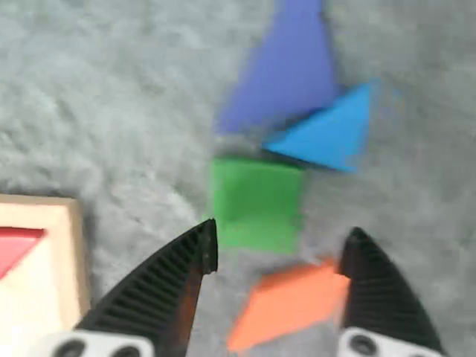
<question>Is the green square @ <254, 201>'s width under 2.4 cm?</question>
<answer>No.</answer>
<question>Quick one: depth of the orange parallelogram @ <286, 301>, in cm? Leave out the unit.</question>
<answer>14.5</answer>
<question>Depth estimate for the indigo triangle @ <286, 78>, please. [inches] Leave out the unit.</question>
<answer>4.8</answer>
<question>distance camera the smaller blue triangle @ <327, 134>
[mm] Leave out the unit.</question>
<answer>127</answer>
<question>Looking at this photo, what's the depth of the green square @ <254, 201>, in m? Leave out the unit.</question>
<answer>0.132</answer>
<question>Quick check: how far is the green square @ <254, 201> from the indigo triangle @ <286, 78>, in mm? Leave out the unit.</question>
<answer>48</answer>
